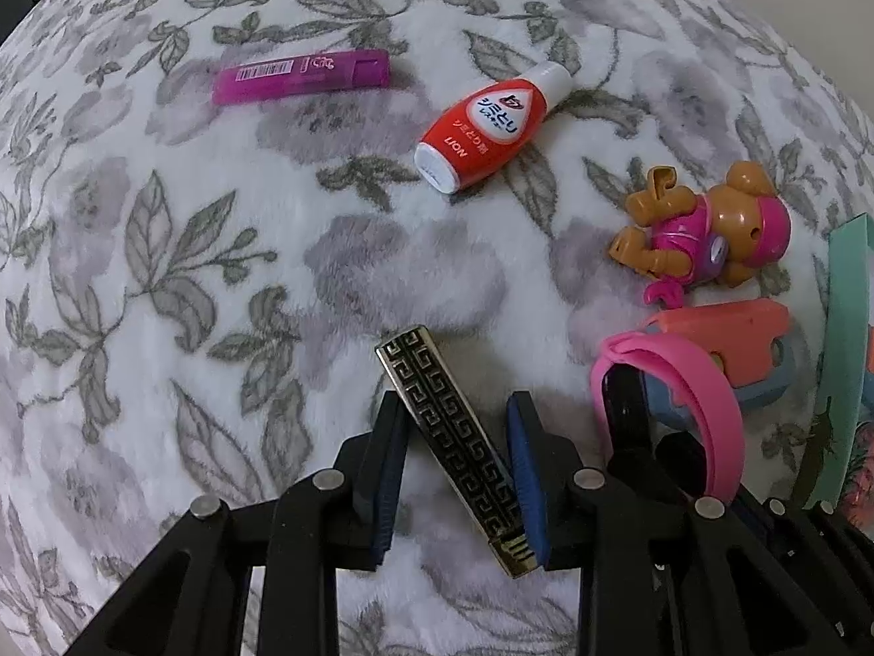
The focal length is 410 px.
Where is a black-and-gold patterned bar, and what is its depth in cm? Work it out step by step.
Position in the image: (452, 451)
Endpoints: (441, 466), (488, 438)
Size in the image = sqrt((488 - 441)^2 + (466 - 438)^2) = 55 px
Physical size: about 1.6 cm
Distance = focal length * physical size / size in the image = 410 * 1.6 / 55 = 11.9 cm
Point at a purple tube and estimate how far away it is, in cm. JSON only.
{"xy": [302, 76], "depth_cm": 14.5}
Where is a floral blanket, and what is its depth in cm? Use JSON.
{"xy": [190, 255], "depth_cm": 13.3}
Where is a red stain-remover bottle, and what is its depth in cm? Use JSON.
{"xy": [488, 129], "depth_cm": 13.2}
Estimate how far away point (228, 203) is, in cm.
13.9
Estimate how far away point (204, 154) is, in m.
0.14
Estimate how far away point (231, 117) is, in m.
0.15
